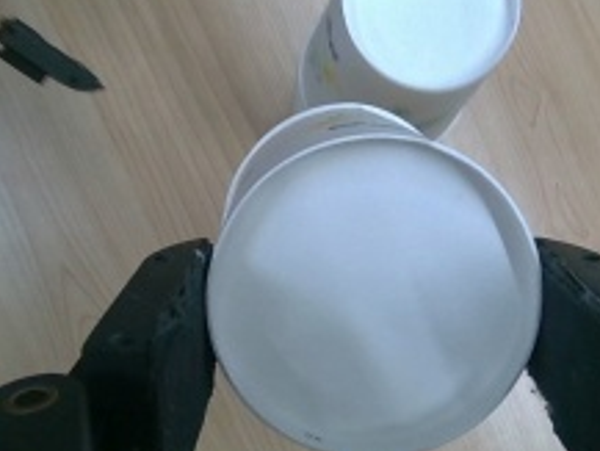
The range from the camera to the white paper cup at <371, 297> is 8.9 cm.
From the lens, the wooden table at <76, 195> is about 34.5 cm away.
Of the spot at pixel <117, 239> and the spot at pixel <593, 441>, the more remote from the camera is the spot at pixel <117, 239>.
